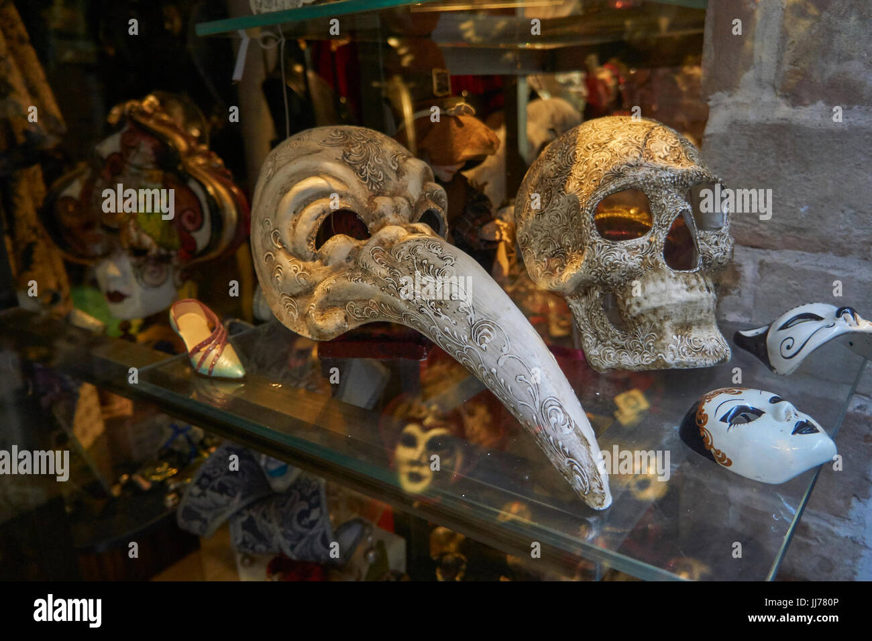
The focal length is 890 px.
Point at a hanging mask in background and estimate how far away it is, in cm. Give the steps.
Pixel: (147, 206)
Opposite edges: (109, 312), (186, 101)
Apparent span = sqrt((186 - 109)^2 + (312 - 101)^2) = 225 px
Physical span ≈ 23.1 cm
Depth = focal length * physical span / apparent span = 890 * 23.1 / 225 = 91.4 cm
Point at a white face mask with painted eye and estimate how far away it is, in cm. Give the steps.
Pixel: (756, 434)
Opposite edges: (686, 417), (834, 455)
Apparent span = sqrt((834 - 686)^2 + (455 - 417)^2) = 153 px
Physical span ≈ 10.1 cm
Depth = focal length * physical span / apparent span = 890 * 10.1 / 153 = 58.8 cm
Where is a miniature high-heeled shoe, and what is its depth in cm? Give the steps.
Pixel: (205, 339)
Opposite edges: (178, 302), (232, 377)
Apparent span = sqrt((232 - 178)^2 + (377 - 302)^2) = 92 px
Physical span ≈ 8.5 cm
Depth = focal length * physical span / apparent span = 890 * 8.5 / 92 = 82.2 cm
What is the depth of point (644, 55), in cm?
84.6
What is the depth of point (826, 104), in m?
0.720
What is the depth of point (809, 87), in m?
0.727
